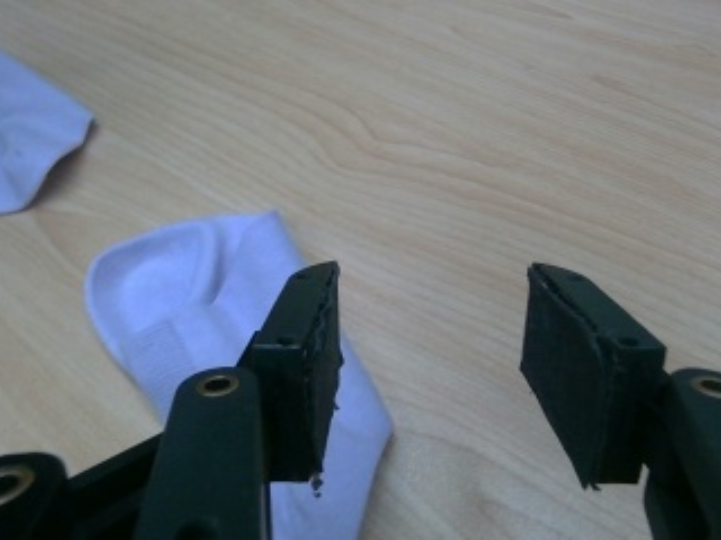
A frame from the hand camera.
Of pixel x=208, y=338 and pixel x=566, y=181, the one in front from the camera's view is pixel x=208, y=338.
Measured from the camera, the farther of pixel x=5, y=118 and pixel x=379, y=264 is pixel x=5, y=118.
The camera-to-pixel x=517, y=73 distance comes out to 10 inches.
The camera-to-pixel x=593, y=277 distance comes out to 7 inches.
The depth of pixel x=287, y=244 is 7 inches.
